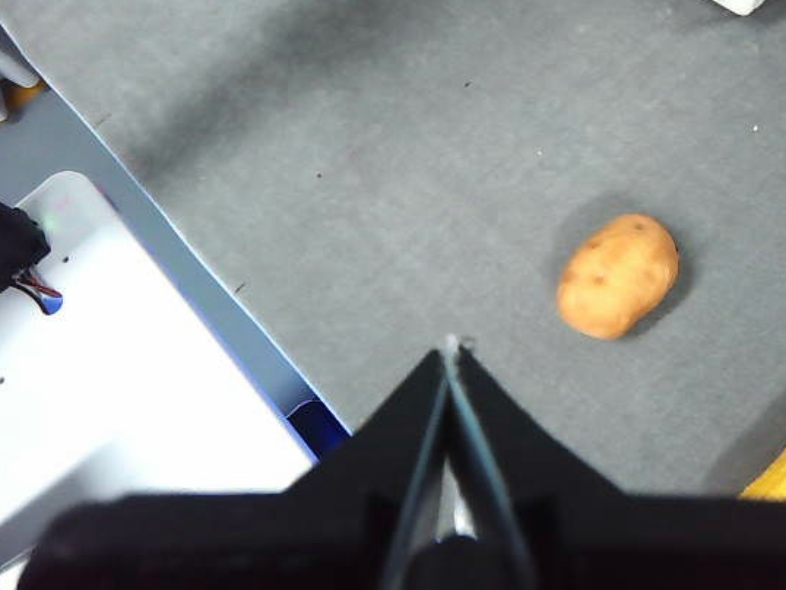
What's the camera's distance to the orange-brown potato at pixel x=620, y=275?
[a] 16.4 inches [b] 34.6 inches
[a]
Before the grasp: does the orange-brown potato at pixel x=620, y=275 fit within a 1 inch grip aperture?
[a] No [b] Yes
[a]
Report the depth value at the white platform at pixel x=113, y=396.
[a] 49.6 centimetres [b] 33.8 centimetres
[a]
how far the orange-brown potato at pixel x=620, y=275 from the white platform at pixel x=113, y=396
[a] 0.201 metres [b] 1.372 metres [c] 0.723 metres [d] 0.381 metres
[d]
